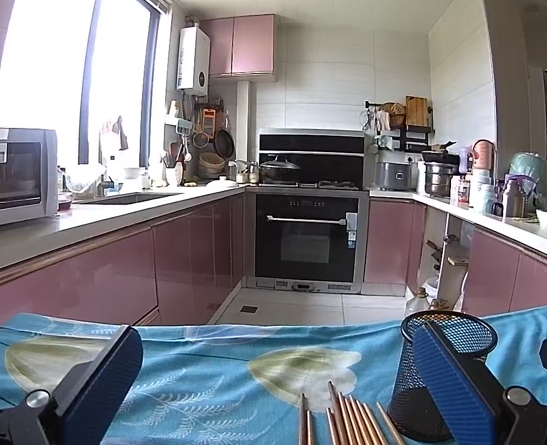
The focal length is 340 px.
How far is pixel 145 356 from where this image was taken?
366 mm

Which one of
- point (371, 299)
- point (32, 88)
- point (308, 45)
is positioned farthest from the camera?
point (308, 45)

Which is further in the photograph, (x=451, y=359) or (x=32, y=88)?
(x=32, y=88)

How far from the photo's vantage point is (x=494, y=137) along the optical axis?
1.589 m

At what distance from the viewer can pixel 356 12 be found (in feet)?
7.965

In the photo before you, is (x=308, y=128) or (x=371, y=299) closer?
(x=371, y=299)

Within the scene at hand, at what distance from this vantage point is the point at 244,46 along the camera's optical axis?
264.8 centimetres

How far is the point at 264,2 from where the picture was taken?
92.22 inches

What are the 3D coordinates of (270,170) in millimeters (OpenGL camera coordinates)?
(-26, 415, -2686)

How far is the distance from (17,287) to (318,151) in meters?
2.559

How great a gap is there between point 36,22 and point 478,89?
97.88 inches

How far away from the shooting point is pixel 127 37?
1.938 meters

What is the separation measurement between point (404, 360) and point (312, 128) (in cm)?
285.3

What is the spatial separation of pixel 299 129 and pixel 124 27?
1.672 m

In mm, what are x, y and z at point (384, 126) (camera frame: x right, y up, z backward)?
(964, 845, -2762)

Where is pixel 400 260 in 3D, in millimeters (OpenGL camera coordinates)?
(964, -286, -2439)

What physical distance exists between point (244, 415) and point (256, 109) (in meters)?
2.972

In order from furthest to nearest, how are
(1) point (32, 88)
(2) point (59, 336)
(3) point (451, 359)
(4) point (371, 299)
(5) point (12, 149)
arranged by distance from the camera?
(4) point (371, 299) > (1) point (32, 88) > (5) point (12, 149) > (2) point (59, 336) > (3) point (451, 359)

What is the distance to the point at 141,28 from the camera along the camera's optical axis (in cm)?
209.7

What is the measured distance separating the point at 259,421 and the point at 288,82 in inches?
118.58

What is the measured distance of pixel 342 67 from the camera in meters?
2.811

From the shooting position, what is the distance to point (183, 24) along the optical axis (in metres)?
2.412

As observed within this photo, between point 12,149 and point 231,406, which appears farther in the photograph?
point 12,149
